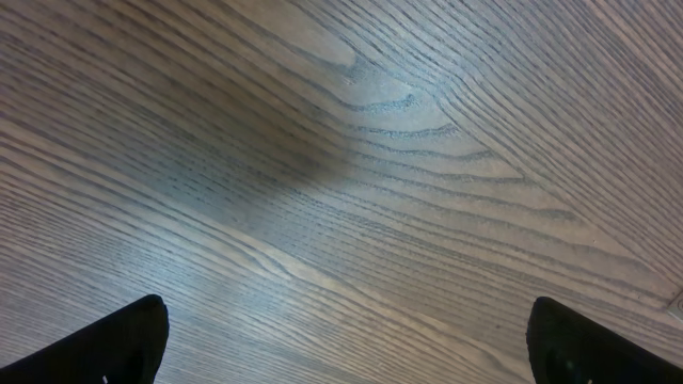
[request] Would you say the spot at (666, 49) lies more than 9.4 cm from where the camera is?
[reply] Yes
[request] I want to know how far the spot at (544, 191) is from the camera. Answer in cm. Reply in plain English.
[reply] The distance from the camera to the spot at (544, 191) is 23.1 cm.
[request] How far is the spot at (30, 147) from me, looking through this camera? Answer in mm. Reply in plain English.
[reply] The spot at (30, 147) has a depth from the camera of 179 mm.
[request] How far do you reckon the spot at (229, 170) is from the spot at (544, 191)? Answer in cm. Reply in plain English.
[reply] Taking depth into account, the spot at (229, 170) and the spot at (544, 191) are 20.3 cm apart.
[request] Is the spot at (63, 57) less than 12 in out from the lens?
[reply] Yes
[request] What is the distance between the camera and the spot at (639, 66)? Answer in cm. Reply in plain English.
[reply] In this image, the depth of the spot at (639, 66) is roughly 20.7 cm.
